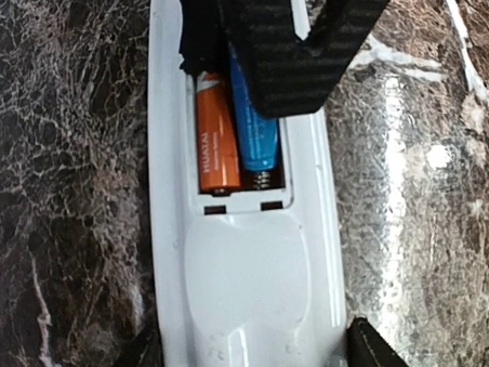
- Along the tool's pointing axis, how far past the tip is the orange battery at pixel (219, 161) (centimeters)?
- Approximately 1.9 cm.
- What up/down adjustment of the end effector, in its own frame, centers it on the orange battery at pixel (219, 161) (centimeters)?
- 4.5 cm up.
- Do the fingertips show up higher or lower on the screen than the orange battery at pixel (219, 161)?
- Lower.
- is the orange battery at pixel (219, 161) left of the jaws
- Yes
